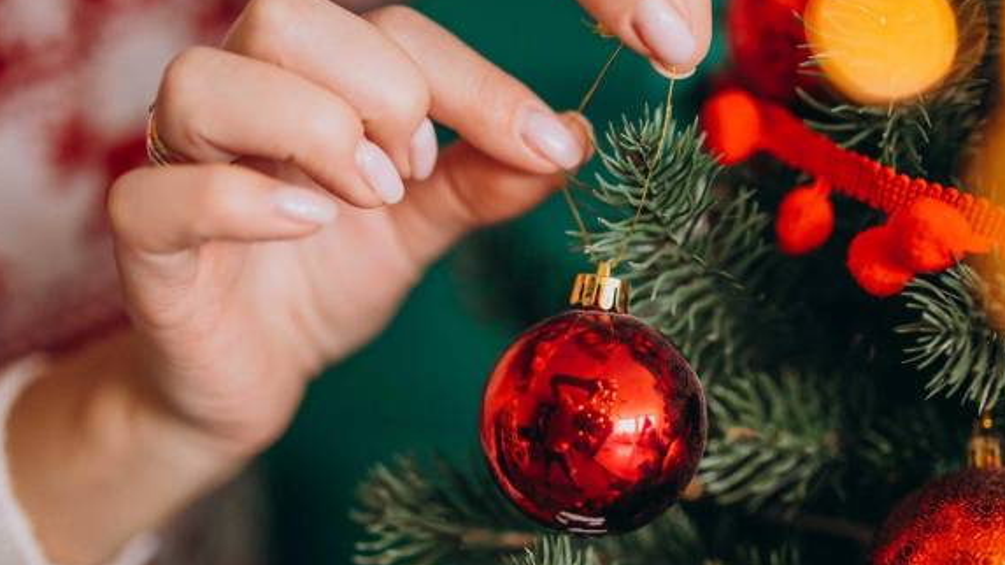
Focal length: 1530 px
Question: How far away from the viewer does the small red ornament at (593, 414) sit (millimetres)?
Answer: 324 millimetres

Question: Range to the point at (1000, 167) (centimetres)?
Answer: 35 centimetres

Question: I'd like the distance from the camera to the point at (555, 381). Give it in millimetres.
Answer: 327 millimetres

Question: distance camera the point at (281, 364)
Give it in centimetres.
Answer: 48 centimetres

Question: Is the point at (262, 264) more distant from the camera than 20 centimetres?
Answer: yes

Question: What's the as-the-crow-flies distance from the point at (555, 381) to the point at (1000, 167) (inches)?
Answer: 4 inches

